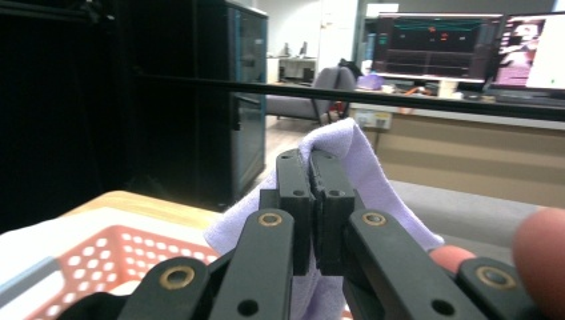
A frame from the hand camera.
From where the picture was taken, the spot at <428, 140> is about 52.6 inches away.
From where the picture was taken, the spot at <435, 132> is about 51.7 inches away.
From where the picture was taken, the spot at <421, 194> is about 82.8 inches away.
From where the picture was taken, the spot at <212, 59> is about 51.9 inches away.
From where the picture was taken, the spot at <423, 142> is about 52.9 inches away.
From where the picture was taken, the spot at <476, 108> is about 36.1 inches away.
